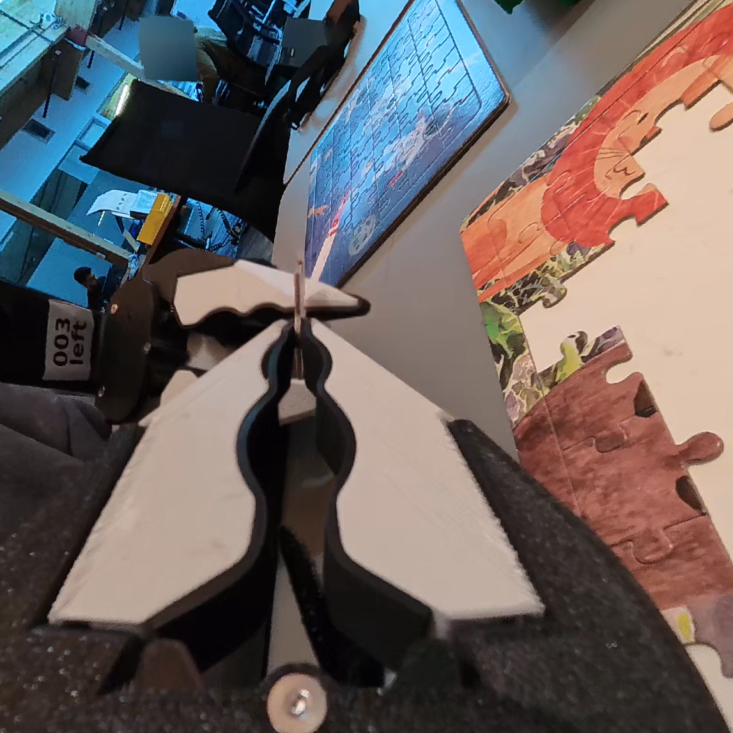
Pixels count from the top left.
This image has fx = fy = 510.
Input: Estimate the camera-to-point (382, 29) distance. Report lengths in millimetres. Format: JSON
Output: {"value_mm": 592}
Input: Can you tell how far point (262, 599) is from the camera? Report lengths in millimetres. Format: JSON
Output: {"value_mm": 75}
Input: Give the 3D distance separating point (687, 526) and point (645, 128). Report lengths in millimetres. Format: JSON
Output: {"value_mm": 152}
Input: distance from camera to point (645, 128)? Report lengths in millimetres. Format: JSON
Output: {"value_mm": 214}
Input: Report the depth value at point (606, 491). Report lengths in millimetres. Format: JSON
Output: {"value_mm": 164}
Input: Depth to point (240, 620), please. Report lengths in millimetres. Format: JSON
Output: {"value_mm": 70}
